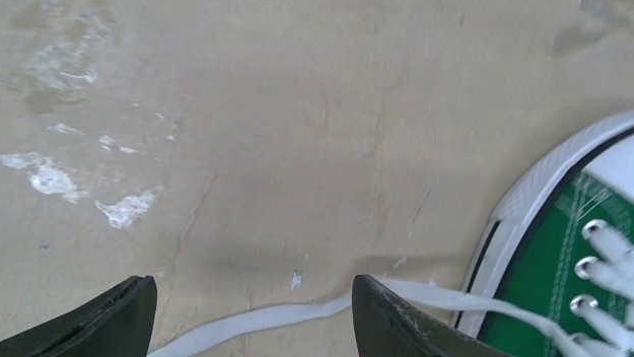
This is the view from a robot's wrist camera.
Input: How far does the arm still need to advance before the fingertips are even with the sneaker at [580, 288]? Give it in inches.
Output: 0.9in.
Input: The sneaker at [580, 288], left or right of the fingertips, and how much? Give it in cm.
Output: For the sneaker at [580, 288]: 14.4cm right.
